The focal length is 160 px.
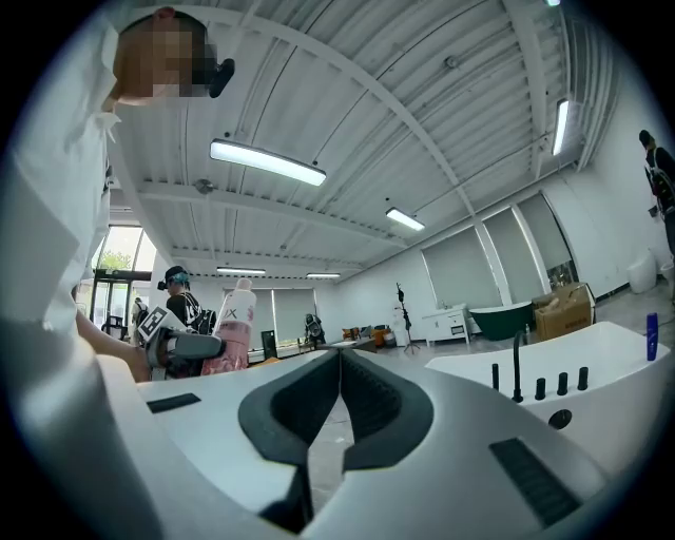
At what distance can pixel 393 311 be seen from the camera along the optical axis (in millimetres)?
4706

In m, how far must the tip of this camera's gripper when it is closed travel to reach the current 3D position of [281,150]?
2.15

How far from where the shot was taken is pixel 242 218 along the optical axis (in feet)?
8.27

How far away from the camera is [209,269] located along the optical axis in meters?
4.17

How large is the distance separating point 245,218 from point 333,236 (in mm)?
1978

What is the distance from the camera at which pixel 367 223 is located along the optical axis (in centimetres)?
337.5

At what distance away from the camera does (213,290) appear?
15.250 ft

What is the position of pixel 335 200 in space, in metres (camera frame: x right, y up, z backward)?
(-0.047, 1.155, -2.530)

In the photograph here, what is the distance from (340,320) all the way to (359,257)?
296.3cm

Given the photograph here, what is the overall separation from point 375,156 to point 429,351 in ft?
13.08

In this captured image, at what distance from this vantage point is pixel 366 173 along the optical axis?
6.777 ft

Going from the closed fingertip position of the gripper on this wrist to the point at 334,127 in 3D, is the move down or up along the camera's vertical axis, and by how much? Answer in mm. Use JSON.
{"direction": "up", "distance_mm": 1613}

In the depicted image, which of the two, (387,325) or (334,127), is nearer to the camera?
(334,127)

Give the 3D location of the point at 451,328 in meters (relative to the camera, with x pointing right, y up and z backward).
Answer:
(2.602, -1.346, -3.095)

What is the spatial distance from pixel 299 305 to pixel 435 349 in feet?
16.31

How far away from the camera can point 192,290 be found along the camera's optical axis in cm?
426.5

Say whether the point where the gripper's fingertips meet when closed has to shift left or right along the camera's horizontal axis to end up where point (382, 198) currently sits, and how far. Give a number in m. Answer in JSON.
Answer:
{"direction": "right", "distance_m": 0.792}

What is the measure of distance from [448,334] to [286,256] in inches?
181.09

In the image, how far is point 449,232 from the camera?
376.3 cm

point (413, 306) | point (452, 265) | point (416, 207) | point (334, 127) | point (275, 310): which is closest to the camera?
point (334, 127)

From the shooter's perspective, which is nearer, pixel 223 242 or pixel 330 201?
pixel 330 201

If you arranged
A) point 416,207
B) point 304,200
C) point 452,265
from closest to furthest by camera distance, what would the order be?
point 304,200 → point 416,207 → point 452,265

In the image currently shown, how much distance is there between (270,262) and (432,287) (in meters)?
4.54

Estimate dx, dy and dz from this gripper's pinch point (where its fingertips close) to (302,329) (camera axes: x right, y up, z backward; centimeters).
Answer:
(-145.3, -232.6, -595.2)

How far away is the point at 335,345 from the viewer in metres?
2.26

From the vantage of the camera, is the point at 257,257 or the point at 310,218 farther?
the point at 257,257

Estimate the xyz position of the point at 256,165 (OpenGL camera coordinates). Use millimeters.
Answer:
(-833, 1071, -1345)
